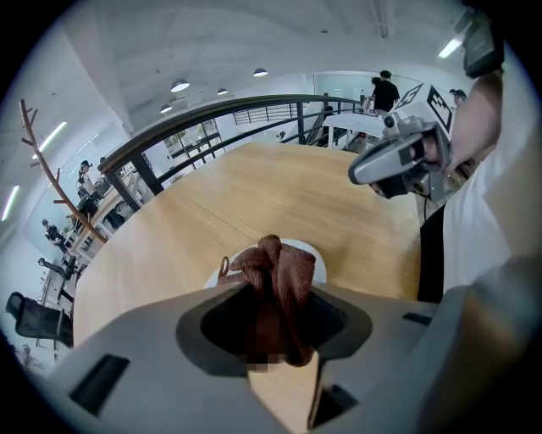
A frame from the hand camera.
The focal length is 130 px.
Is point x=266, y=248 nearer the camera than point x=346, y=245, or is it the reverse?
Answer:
Point x=266, y=248.
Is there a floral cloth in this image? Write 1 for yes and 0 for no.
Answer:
0
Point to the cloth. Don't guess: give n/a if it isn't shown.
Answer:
x=277, y=269
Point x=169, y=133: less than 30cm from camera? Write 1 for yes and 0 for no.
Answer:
0
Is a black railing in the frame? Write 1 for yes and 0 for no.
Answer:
1
